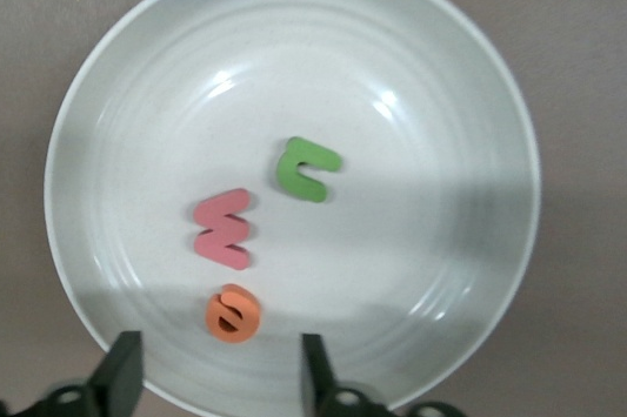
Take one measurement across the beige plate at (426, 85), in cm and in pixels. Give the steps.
Actual span ≈ 19.7 cm
Edge pixels: (50, 247), (531, 130)
Span in pixels = √((531 − 50)² + (247 − 130)²) = 495 px
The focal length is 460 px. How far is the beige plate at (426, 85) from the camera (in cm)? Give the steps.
Distance = focal length × actual span ÷ span in pixels = 460 × 19.7 ÷ 495 = 18.3 cm
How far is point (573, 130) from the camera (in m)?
0.198
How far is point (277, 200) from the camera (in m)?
0.202
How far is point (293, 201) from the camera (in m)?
0.202
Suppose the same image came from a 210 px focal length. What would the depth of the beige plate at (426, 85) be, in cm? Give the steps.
Distance = focal length × actual span ÷ span in pixels = 210 × 19.7 ÷ 495 = 8.4 cm
